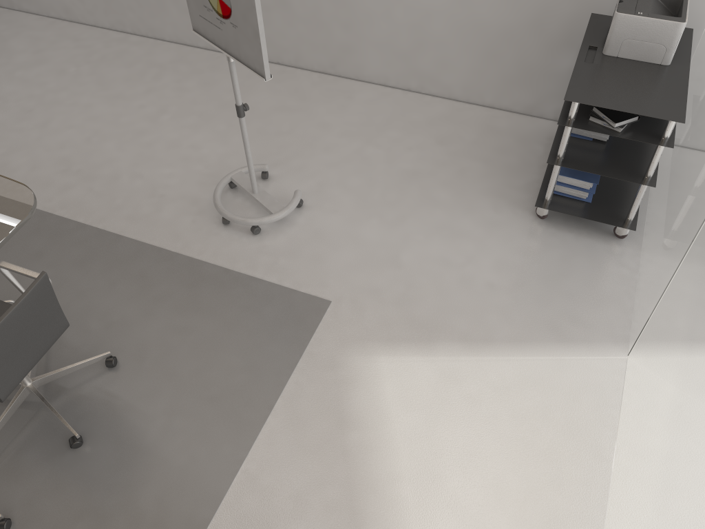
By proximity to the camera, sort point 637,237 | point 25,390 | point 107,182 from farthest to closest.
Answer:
point 107,182 → point 637,237 → point 25,390

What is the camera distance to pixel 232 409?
289cm

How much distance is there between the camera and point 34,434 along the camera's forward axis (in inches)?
111

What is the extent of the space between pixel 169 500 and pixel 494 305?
73.0 inches

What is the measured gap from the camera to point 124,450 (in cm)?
276

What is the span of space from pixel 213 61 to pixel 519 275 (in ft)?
10.3

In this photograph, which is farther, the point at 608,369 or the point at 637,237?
the point at 637,237

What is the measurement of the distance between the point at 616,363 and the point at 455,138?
76.4 inches

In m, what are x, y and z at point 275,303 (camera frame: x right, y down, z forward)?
(-0.42, 0.21, 3.31)

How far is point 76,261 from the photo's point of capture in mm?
3546

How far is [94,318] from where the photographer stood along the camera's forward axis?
129 inches

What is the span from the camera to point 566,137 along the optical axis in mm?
3235

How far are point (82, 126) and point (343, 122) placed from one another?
1.90 meters

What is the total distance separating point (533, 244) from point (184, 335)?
203 centimetres

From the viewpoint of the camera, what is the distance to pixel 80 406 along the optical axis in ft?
9.57

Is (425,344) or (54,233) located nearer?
(425,344)

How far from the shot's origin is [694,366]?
1946mm

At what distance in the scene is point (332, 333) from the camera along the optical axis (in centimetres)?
318

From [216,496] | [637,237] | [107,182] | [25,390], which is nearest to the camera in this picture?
[216,496]

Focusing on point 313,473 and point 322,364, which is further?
point 322,364

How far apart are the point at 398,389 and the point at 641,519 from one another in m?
1.20

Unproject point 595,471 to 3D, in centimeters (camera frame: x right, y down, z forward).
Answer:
(106, 90, 266)

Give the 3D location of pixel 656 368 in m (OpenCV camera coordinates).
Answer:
(1.20, 0.41, 2.41)
